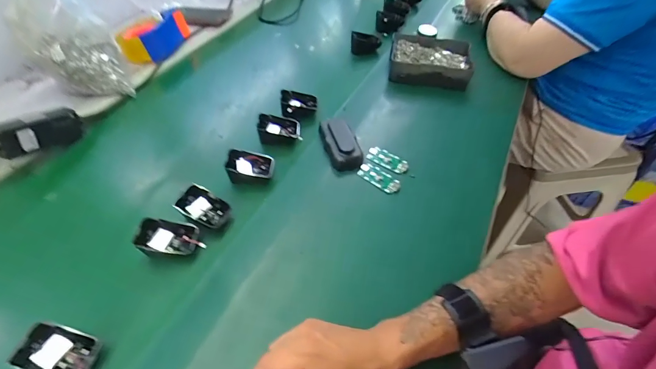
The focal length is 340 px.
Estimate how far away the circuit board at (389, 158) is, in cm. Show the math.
Endpoints: (368, 151), (408, 170)
True span ≈ 7.0 cm
Span in pixels = sqrt((408 - 368)^2 + (170 - 151)^2) = 44 px
Depth = focal length * true span / span in pixels = 340 * 7.0 / 44 = 54.1 cm
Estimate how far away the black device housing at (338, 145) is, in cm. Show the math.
Endpoints: (329, 119), (352, 170)
True span ≈ 9.0 cm
Span in pixels = sqrt((352 - 329)^2 + (170 - 119)^2) = 56 px
Depth = focal length * true span / span in pixels = 340 * 9.0 / 56 = 54.6 cm
